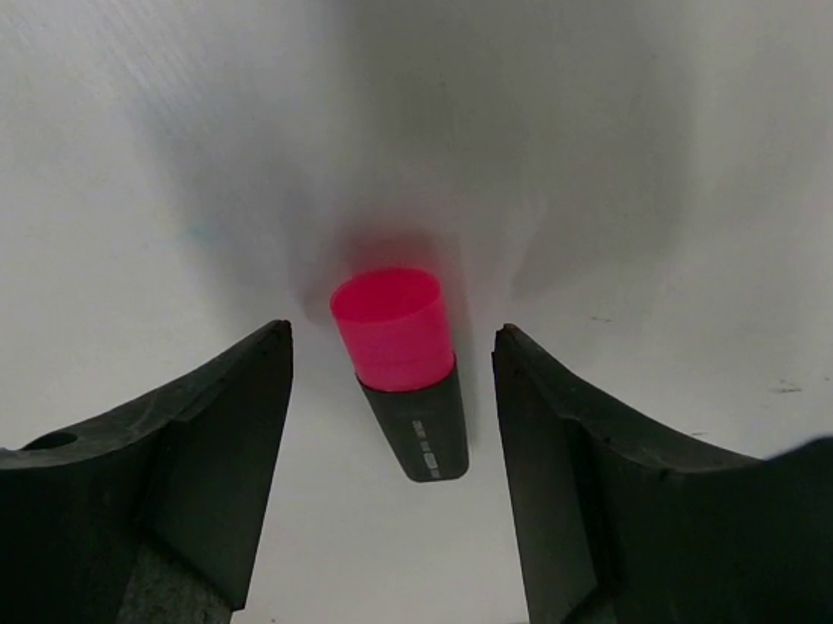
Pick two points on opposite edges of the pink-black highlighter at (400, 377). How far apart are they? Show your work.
Real size ≈ 2.6 cm
Endpoints: (361, 386), (456, 366)
Apparent size = sqrt((456 - 361)^2 + (386 - 366)^2) = 97 px
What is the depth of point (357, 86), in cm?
10.9
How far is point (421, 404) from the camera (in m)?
0.165
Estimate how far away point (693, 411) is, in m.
0.205
